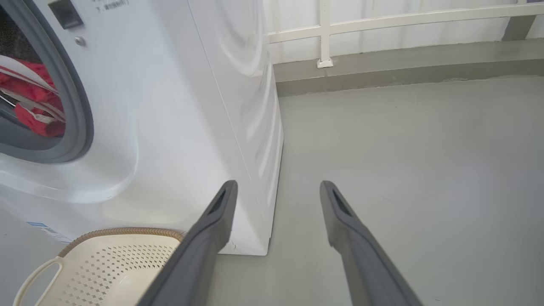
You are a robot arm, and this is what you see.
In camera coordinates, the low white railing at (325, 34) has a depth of 0.821 metres.
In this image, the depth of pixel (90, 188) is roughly 0.331 metres.
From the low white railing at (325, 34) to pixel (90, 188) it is 0.878 metres.
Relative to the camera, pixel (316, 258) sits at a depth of 0.405 metres.
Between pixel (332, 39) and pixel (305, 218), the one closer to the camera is pixel (305, 218).
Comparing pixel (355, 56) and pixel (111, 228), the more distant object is pixel (355, 56).
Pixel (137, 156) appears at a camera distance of 0.247 metres.
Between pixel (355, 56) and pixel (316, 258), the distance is 0.866 metres.
